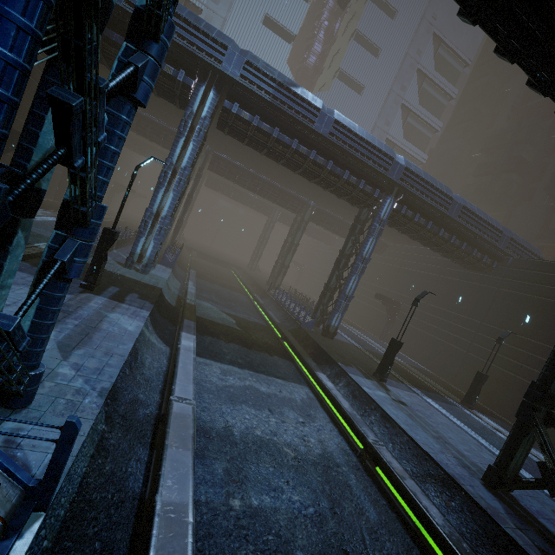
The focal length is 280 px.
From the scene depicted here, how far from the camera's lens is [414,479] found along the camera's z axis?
26.9 ft

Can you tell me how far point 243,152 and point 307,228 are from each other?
25309 mm

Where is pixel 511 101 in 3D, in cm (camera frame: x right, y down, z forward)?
(3977, -2988, 4722)

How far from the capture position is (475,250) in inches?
897

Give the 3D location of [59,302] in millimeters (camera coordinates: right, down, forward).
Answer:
(-3577, 405, 4551)

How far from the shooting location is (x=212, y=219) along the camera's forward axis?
7325 centimetres

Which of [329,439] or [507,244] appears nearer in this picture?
[329,439]

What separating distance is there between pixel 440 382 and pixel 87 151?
26.6 metres

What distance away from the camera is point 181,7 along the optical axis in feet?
47.0

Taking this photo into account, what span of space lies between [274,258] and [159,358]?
2769 inches

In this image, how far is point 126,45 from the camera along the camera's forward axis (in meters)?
4.11

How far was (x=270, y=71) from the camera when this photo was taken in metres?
15.9

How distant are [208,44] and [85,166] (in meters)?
15.6

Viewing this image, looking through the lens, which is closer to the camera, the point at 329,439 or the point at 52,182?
the point at 329,439

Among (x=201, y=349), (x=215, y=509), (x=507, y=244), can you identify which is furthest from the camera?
(x=507, y=244)

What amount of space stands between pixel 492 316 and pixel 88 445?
2811cm

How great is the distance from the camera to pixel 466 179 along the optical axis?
163ft

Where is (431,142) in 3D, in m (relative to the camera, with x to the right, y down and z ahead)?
(28.74, -25.18, 51.81)

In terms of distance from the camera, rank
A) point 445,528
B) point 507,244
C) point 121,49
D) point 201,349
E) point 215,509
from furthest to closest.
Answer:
point 507,244, point 201,349, point 445,528, point 215,509, point 121,49

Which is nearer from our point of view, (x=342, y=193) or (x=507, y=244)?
(x=342, y=193)

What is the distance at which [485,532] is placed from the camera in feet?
23.7

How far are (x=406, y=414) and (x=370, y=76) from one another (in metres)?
49.4

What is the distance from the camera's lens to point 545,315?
791 inches
